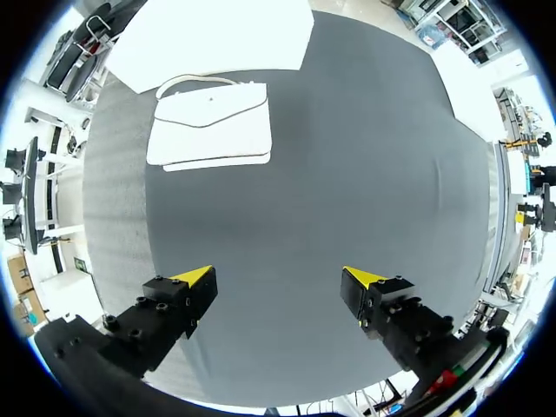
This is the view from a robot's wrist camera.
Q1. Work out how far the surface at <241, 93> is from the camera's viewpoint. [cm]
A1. approximately 24.1 centimetres

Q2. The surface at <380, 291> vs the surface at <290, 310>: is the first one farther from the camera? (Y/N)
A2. N

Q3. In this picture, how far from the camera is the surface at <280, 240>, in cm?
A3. approximately 32.1 centimetres

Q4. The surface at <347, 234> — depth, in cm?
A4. approximately 33.0 centimetres

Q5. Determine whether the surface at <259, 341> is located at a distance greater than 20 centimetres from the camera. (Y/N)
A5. Y

